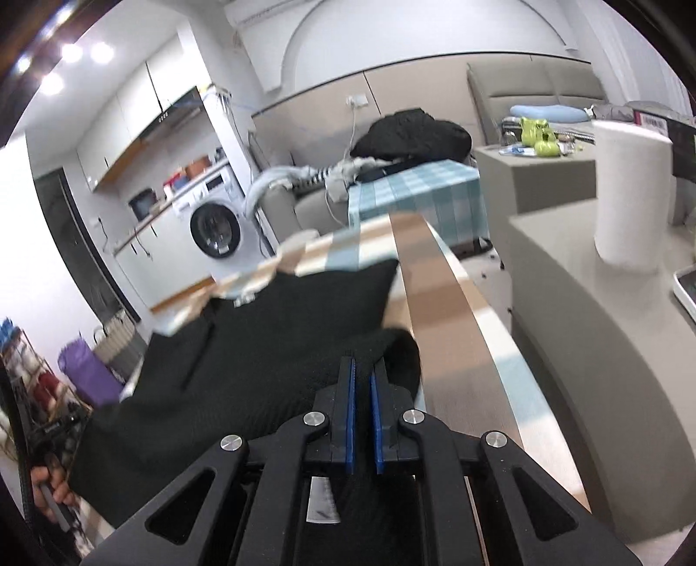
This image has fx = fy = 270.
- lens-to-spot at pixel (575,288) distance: 0.18 m
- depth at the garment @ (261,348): 0.34 m
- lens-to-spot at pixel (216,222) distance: 2.07 m
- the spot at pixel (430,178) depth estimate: 1.21 m
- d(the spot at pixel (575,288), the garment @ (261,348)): 0.37 m
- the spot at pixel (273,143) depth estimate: 1.96 m
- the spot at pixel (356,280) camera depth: 0.39 m
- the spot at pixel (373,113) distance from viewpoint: 2.11 m
